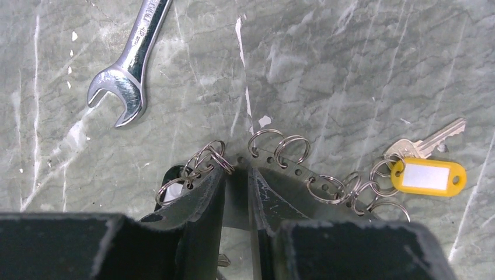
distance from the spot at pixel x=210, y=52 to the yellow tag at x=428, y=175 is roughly 15.3 cm
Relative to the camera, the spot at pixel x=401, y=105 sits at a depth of 15.3 cm.
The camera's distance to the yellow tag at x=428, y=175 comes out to 15.3 cm.
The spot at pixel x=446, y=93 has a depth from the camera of 15.1 cm.
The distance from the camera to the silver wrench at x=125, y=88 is 15.3 cm.
